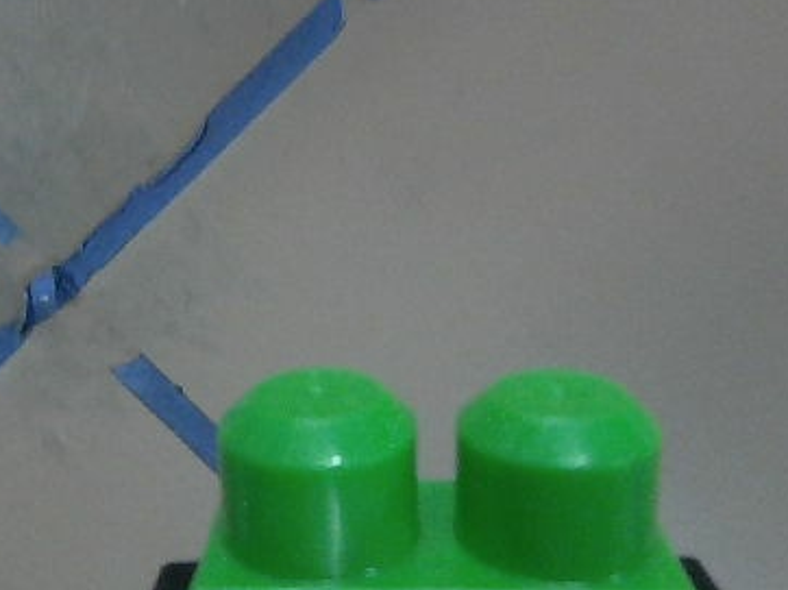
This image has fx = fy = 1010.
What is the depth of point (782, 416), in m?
0.30
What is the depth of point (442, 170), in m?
0.28
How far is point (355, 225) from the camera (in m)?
0.28
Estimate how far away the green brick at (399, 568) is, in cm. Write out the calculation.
True size ≈ 6.4 cm
Edges: (201, 568), (680, 568)
Size in pixels = 680 - 201 = 479 px
Depth = focal length × true size / size in pixels = 1010 × 6.4 / 479 = 13.5 cm
